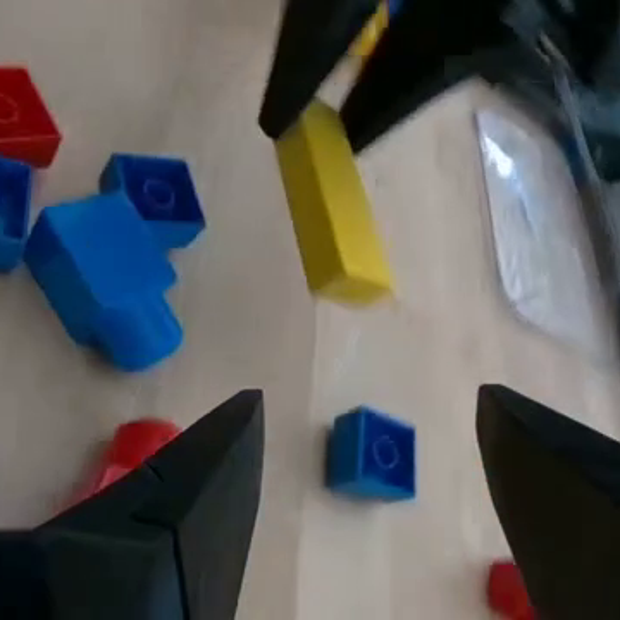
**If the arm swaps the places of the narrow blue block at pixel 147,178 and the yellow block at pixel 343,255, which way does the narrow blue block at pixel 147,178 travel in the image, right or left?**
right

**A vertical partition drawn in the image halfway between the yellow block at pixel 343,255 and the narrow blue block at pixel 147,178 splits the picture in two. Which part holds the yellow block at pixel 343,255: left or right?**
right

